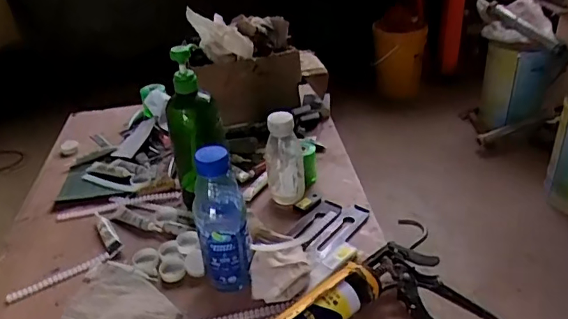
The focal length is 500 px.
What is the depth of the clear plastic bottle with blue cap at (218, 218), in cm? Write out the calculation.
Opposite edges: (205, 146), (234, 291)
Real span ~ 17.9 cm
Span in pixels = sqrt((234 - 205)**2 + (291 - 146)**2) = 148 px
Depth = focal length * real span / span in pixels = 500 * 17.9 / 148 = 60.5 cm
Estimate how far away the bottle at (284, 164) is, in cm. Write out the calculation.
Opposite edges: (277, 111), (289, 205)
Real span ~ 14.6 cm
Span in pixels = sqrt((289 - 277)**2 + (205 - 111)**2) = 95 px
Depth = focal length * real span / span in pixels = 500 * 14.6 / 95 = 76.8 cm
